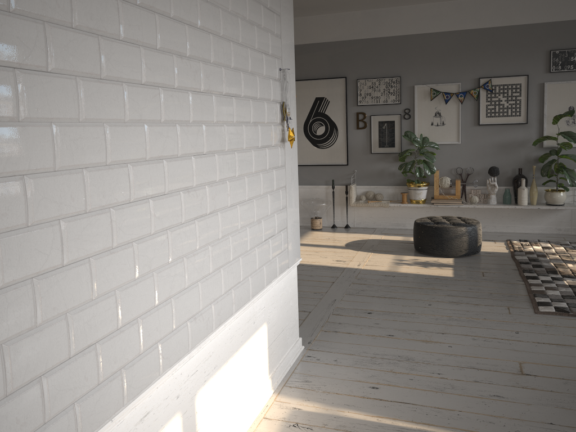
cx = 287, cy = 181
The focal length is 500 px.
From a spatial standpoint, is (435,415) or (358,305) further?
(358,305)

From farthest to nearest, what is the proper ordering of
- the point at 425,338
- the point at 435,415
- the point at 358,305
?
the point at 358,305
the point at 425,338
the point at 435,415

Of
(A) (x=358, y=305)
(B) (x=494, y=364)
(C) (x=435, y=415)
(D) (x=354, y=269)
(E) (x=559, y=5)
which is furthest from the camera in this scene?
(E) (x=559, y=5)

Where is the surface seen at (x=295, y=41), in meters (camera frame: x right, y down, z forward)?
(0.10, -2.01, 7.13)

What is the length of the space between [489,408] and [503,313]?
1380 millimetres

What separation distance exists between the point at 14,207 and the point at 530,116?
638 cm

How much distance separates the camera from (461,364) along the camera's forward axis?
2923 millimetres

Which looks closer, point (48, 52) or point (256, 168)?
point (48, 52)

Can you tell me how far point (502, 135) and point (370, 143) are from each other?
1692 mm

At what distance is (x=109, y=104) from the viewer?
140 centimetres

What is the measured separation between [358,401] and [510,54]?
5.21m

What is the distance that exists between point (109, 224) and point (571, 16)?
640 centimetres

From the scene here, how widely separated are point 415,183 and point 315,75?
209cm

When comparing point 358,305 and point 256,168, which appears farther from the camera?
point 358,305

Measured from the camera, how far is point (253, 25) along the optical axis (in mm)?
2403

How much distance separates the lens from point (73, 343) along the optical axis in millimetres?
1276

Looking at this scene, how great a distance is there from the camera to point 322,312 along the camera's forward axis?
3.82 meters

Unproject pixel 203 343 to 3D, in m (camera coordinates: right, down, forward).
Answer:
(-0.33, 0.63, 1.93)

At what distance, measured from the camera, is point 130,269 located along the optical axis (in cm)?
149

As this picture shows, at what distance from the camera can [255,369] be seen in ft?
8.18

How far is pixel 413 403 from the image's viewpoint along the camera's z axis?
8.30ft

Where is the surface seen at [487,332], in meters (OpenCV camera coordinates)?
(1.35, 1.02, 3.36)

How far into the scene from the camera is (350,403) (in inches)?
101
